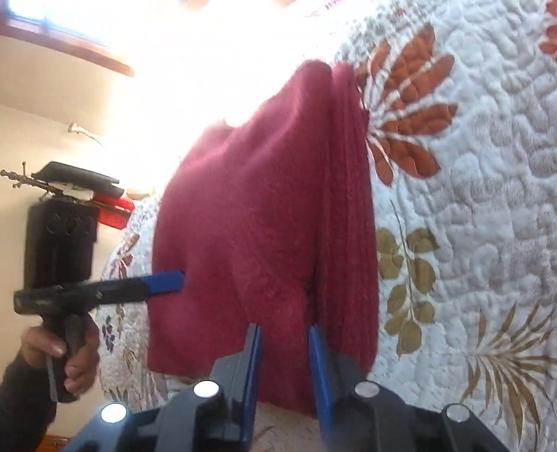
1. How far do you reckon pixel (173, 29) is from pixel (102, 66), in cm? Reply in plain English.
distance from pixel (173, 29) to pixel (102, 66) is roughly 71.7 centimetres
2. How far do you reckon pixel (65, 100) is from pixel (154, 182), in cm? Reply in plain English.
distance from pixel (65, 100) to pixel (154, 182) is roughly 126.0 centimetres
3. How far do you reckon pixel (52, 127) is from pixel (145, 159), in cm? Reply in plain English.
distance from pixel (52, 127) to pixel (145, 159) is roughly 105.8 centimetres
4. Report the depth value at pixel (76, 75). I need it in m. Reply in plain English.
The camera sees pixel (76, 75) at a depth of 1.856 metres.
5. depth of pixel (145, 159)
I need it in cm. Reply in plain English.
The distance from the camera to pixel (145, 159) is 275.5 centimetres.
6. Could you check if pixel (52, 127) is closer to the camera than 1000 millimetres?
No
